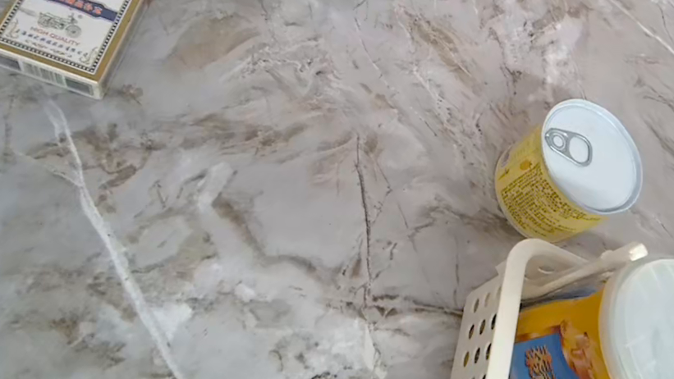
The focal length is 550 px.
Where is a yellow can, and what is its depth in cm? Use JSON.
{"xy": [569, 175], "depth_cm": 34.0}
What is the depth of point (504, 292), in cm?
26.9
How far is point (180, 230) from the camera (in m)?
0.306
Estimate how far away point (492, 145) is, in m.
0.403
